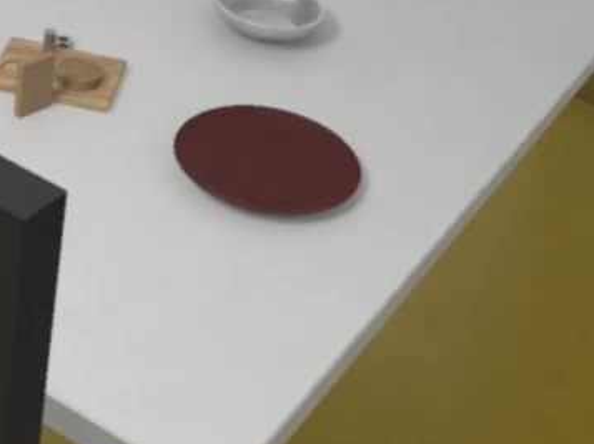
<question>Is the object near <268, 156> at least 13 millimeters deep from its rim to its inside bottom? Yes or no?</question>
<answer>No</answer>
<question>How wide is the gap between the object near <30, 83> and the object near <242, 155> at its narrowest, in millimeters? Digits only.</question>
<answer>111</answer>
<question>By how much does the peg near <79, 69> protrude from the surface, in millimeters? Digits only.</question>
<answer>11</answer>
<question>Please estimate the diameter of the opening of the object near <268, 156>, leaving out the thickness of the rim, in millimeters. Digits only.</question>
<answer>155</answer>
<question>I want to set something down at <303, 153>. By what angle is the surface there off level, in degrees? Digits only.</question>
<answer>0</answer>
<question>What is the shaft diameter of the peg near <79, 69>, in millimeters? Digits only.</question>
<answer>41</answer>
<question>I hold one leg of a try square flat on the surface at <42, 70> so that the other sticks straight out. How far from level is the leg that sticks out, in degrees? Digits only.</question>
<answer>0</answer>
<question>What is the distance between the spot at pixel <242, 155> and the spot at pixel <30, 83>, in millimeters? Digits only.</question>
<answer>183</answer>
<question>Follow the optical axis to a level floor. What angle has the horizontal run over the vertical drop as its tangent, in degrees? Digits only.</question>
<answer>54</answer>
